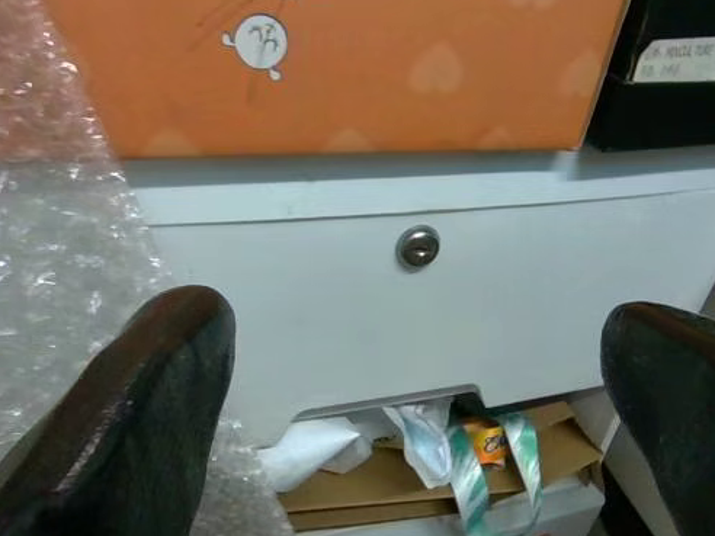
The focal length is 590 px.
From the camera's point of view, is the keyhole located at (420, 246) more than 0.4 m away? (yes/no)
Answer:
No.
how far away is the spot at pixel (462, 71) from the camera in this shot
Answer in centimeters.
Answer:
23.1 cm.
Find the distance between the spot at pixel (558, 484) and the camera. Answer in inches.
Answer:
18.8 in.
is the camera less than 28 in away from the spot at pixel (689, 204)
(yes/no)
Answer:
Yes.
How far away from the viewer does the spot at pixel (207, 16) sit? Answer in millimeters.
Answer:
193 mm.
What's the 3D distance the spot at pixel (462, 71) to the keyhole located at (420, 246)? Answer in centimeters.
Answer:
8.8 cm.
